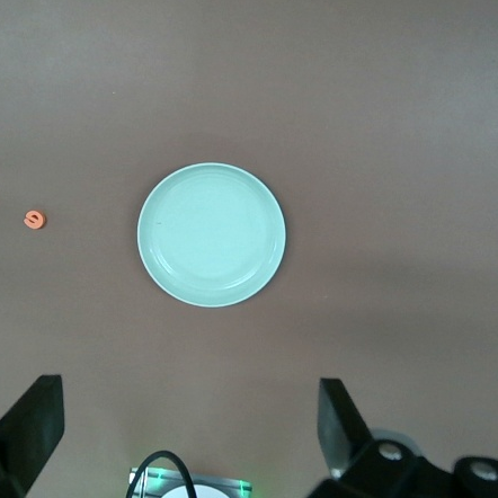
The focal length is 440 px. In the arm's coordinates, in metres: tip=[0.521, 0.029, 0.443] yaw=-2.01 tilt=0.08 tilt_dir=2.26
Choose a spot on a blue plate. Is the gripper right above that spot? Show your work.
Blue plate: pixel (212, 228)
Spot straight below the gripper: (223, 212)
Offset right in the image ~ -0.016 m
Offset up in the image ~ -0.023 m
Image right, in the arm's axes = (cos(yaw), sin(yaw)) = (cos(-2.01), sin(-2.01)) = (-0.425, -0.905)
Image up, in the arm's axes = (-sin(yaw), cos(yaw)) = (0.905, -0.425)
Move = offset right * image right + offset up * image up = -0.016 * (-0.425, -0.905) + (-0.023) * (0.905, -0.425) = (-0.014, 0.024) m
Target = tip + move = (0.521, 0.029) + (-0.014, 0.024) = (0.507, 0.053) m
Length of the move = sqrt((-0.014)**2 + 0.024**2) = 0.028 m
Lined up (within 0.02 m)? 0.028 >= 0.02, so no
